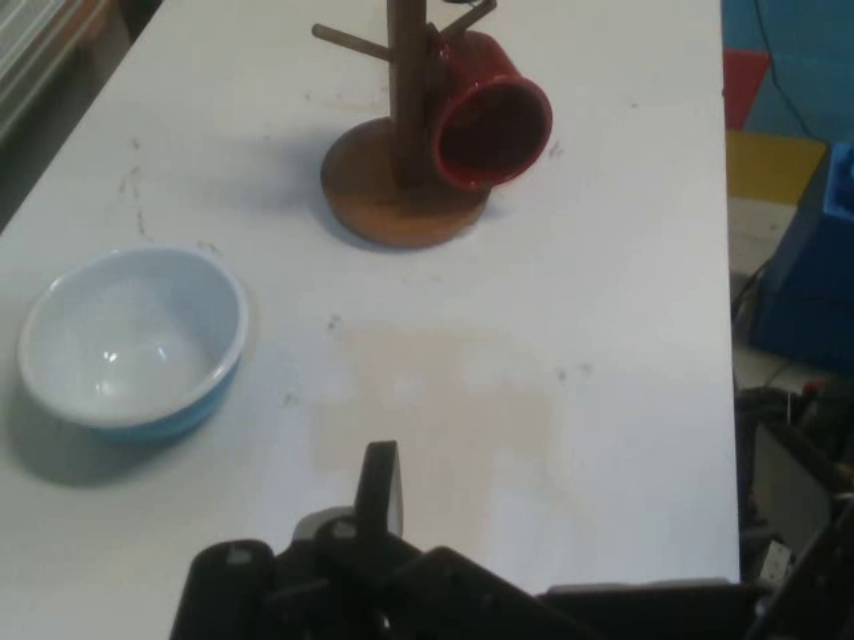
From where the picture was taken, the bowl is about 58.4 centimeters away.
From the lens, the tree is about 66.5 centimeters away.
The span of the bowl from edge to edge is 14.2 centimeters.
